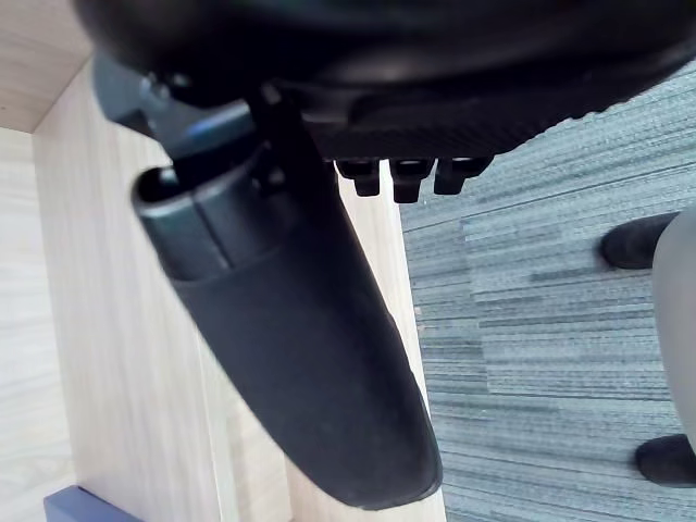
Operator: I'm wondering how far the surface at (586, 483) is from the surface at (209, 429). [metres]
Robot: The distance is about 0.584 m.
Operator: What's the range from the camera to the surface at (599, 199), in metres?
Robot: About 0.492 m.
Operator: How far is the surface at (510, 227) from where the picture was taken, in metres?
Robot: Looks like 0.558 m.
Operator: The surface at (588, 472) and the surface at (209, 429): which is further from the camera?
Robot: Farther: the surface at (588, 472)
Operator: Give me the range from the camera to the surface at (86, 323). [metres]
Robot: Roughly 0.392 m from the viewpoint.
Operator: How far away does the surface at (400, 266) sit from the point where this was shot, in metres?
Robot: I'd estimate 0.649 m.
